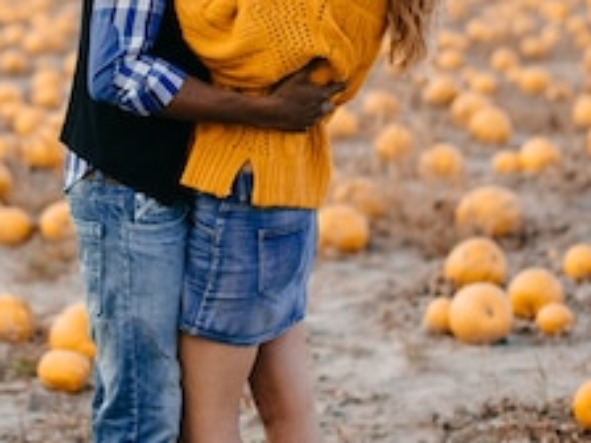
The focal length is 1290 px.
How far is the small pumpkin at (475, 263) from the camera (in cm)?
648.8
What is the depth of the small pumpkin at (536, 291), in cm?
617.6
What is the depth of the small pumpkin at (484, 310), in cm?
588.3
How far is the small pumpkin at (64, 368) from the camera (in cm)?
549.6
